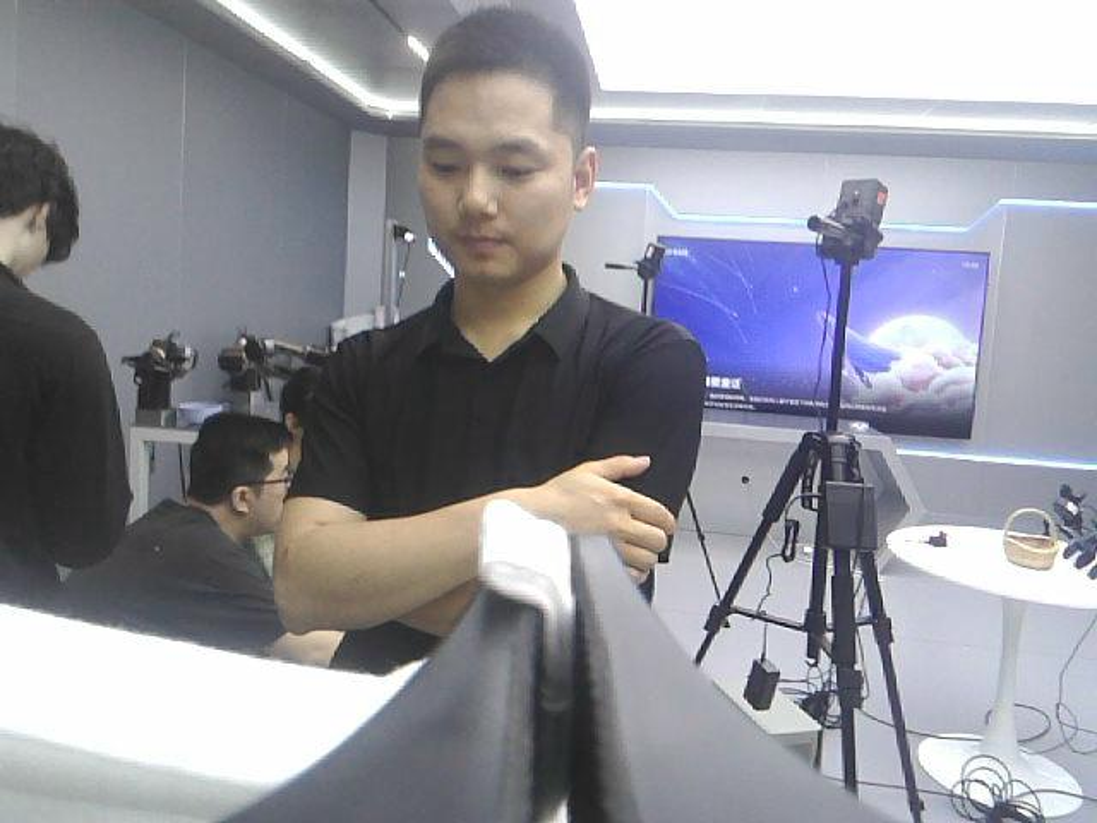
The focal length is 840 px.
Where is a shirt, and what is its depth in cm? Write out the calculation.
Pixel: (420, 427)
Endpoints: (314, 396), (703, 387)
Size in pixels = √((703 - 314)² + (396 - 387)²) = 389 px
Real size ≈ 37.4 cm
Distance = focal length · real size / size in pixels = 840 · 37.4 / 389 = 80.8 cm
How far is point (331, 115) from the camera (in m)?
3.589
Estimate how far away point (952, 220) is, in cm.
389.9
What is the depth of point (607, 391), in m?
0.760
